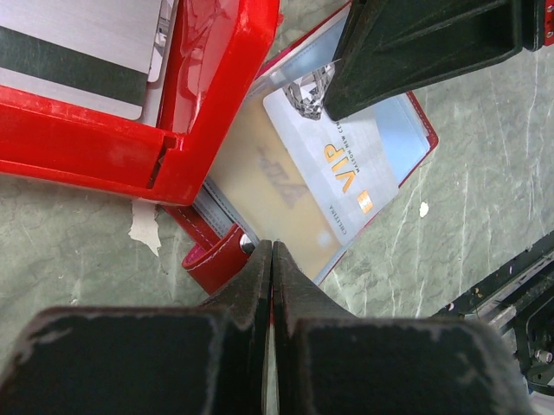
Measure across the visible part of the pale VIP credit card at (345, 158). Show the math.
Physical size ≈ 8.3 cm
Endpoints: (301, 79), (376, 213)
Size in the image = √((376 − 301)² + (213 − 79)²) = 154 px
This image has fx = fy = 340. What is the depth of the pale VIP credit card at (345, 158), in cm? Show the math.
Depth = focal length × physical size ÷ size in the image = 340 × 8.3 ÷ 154 = 18.3 cm
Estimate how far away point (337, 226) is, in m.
0.175
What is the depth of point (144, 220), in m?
0.140
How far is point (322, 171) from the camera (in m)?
0.171
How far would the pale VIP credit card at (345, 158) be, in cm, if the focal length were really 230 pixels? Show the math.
Depth = focal length × physical size ÷ size in the image = 230 × 8.3 ÷ 154 = 12.4 cm
